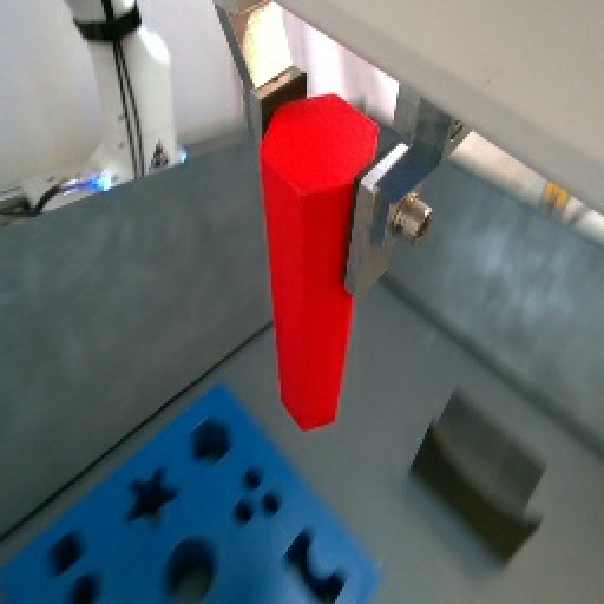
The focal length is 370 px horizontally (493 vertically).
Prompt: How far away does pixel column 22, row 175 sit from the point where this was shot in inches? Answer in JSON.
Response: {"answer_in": 31.1}

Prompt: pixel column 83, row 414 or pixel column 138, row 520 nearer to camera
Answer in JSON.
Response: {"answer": "pixel column 138, row 520"}

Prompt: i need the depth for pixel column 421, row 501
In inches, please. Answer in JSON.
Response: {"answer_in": 17.0}

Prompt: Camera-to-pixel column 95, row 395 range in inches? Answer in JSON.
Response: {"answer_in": 16.1}

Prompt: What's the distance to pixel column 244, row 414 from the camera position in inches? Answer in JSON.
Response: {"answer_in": 16.2}

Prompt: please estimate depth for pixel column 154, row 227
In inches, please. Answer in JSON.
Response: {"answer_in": 18.2}

